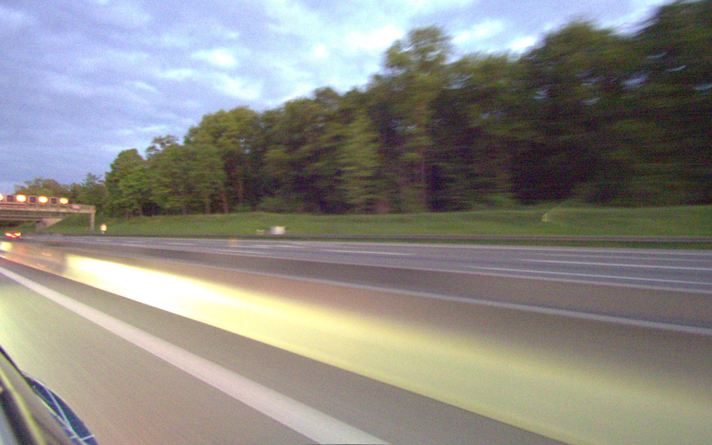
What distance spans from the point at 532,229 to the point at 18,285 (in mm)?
29972

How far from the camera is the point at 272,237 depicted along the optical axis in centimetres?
4462

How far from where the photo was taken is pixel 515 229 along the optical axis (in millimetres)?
29455

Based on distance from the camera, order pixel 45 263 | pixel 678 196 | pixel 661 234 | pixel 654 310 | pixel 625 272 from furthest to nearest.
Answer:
pixel 678 196 → pixel 661 234 → pixel 45 263 → pixel 625 272 → pixel 654 310

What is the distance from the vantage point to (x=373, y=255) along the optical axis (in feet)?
64.1

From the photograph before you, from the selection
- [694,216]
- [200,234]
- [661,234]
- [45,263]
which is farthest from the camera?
[200,234]

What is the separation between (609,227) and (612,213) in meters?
2.39

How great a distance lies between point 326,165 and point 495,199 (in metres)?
21.2

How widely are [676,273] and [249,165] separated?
2867 inches

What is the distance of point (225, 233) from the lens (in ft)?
178

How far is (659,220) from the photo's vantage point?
82.2 feet

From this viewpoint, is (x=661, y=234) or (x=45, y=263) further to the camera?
(x=661, y=234)

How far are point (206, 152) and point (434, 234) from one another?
4827 cm

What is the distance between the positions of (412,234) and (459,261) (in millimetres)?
18571

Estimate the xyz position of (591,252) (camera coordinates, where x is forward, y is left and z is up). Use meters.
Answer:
(19.13, -12.47, -1.58)

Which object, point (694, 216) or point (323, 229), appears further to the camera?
point (323, 229)

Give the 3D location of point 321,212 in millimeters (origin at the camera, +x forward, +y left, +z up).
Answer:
(57701, 4534, 1330)

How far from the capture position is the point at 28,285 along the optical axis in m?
9.96

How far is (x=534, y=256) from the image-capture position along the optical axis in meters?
17.7

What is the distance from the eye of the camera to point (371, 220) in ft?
137

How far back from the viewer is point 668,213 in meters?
25.3

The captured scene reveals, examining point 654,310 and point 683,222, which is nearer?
point 654,310

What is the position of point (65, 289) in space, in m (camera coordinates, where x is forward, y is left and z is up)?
(9.20, 7.09, -1.64)
